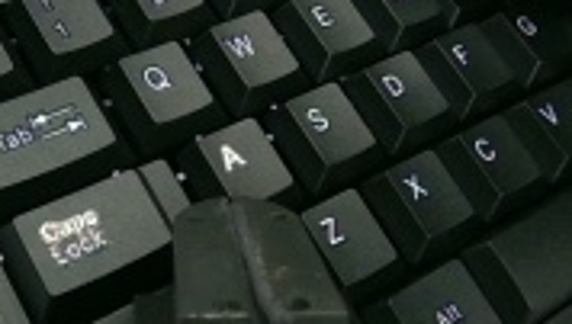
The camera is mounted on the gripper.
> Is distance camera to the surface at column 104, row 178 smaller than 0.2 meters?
yes
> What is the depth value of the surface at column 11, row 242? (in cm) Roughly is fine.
Somewhere near 10 centimeters.
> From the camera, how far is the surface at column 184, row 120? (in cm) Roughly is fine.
The depth is 12 centimeters.
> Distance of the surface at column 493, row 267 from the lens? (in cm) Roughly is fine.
Roughly 13 centimeters from the viewpoint.
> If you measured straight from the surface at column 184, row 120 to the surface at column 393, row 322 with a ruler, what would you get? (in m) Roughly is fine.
~0.05 meters
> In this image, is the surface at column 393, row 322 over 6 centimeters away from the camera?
yes
